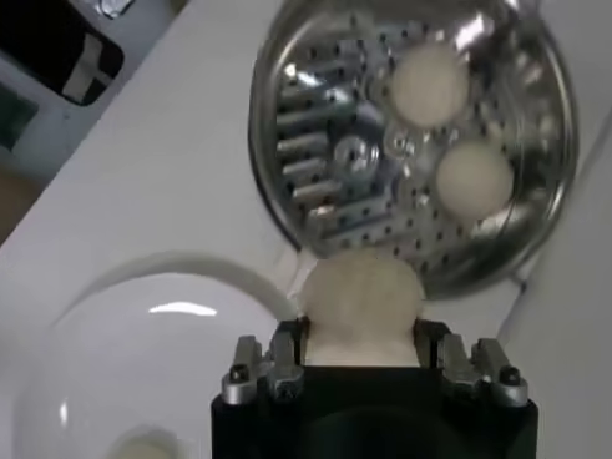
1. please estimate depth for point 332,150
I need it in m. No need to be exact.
0.40 m.
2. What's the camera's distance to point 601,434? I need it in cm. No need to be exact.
58 cm.
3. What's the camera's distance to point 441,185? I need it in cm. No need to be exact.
40 cm.
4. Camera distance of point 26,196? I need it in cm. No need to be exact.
120 cm.
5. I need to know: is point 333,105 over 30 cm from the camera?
Yep.
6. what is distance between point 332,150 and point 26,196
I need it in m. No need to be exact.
1.13 m.
